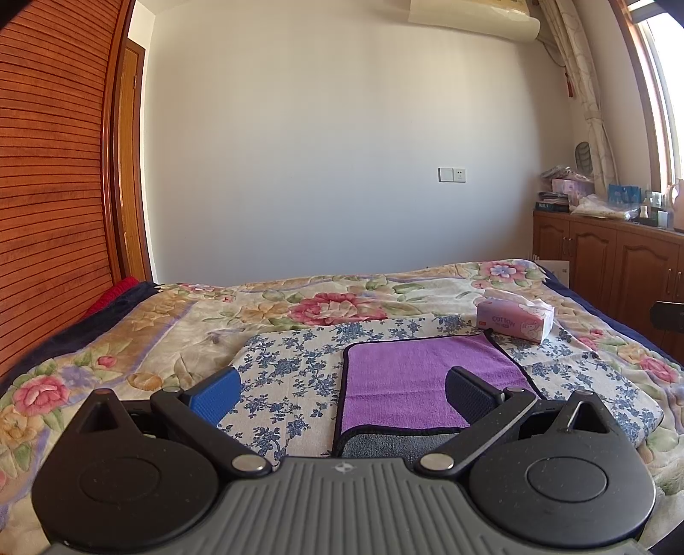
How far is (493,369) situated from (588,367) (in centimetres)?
19.1

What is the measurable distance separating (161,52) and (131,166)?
87.9 centimetres

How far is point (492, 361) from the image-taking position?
49.4 centimetres

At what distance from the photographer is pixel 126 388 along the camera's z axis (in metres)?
0.476

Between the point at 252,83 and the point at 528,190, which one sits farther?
the point at 528,190

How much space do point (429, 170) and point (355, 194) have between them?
468 millimetres

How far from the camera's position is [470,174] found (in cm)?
173.5

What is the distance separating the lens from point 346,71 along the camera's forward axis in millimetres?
1543

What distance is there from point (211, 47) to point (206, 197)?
104.8cm

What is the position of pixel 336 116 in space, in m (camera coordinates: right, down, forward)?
(-0.053, -1.035, 1.634)

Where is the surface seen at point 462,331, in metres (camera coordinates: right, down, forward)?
(0.250, 0.077, 0.647)

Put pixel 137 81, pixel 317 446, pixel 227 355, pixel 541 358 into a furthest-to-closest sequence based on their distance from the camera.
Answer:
pixel 137 81 > pixel 227 355 > pixel 541 358 > pixel 317 446

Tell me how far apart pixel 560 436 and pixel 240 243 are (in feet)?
6.366

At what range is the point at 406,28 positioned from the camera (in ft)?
4.734

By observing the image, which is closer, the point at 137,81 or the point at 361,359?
the point at 361,359

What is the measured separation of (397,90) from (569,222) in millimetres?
1248

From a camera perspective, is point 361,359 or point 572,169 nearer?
point 361,359

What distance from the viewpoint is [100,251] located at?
771mm

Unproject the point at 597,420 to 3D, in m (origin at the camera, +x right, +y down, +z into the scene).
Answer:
(0.077, 0.038, 0.069)

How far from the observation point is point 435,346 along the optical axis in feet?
1.873

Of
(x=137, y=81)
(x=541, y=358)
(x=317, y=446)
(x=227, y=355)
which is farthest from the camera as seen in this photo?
(x=137, y=81)

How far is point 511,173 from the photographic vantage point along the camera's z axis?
5.663 feet

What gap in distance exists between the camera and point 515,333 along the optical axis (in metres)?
0.578
